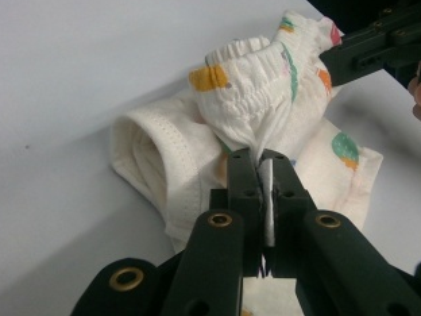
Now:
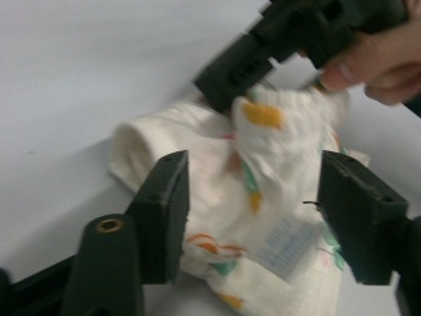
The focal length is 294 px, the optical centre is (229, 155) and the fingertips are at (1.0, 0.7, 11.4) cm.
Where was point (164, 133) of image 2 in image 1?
[167, 123]
